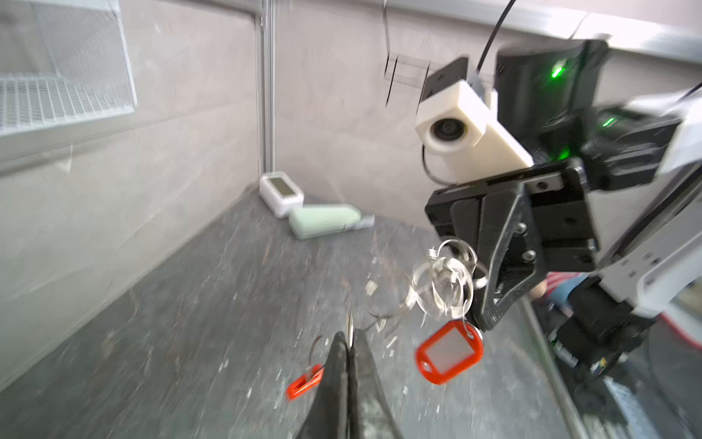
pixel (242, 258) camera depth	500 millimetres
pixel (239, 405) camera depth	310 millimetres
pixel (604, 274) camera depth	381 millimetres
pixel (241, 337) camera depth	377 millimetres
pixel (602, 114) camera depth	219 millimetres
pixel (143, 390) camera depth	306 millimetres
